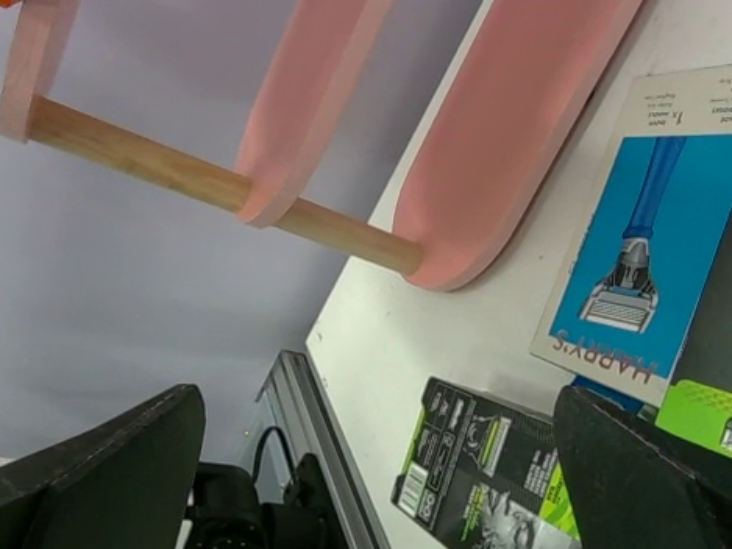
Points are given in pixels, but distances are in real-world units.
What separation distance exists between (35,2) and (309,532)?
47.0 centimetres

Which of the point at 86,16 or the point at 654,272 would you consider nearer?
the point at 654,272

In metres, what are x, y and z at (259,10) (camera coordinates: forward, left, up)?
(0.638, 0.107, 0.267)

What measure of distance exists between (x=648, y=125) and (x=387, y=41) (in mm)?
393

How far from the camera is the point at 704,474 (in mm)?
83

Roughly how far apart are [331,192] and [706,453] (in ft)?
2.22

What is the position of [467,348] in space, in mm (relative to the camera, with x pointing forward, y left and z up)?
(503, -84, -61)

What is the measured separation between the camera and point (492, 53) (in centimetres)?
56.1

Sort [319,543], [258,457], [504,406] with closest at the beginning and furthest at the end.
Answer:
[504,406], [319,543], [258,457]

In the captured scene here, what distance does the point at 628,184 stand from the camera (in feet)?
1.21

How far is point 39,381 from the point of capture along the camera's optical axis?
740mm

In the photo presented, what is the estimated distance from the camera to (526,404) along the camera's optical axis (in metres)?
0.43

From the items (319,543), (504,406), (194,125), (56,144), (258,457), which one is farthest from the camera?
(258,457)

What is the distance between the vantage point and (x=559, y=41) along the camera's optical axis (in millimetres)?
481

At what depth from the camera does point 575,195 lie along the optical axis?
1.485 feet

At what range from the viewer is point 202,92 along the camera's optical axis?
65.6 cm

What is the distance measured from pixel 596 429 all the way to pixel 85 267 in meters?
0.69

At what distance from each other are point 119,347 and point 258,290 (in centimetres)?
18.2

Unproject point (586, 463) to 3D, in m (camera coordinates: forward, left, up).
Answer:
(0.120, -0.044, -0.038)

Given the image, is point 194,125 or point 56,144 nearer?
point 56,144

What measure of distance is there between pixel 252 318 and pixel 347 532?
33.0 centimetres

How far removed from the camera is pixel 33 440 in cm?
77.2

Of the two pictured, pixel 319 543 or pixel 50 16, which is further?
pixel 319 543
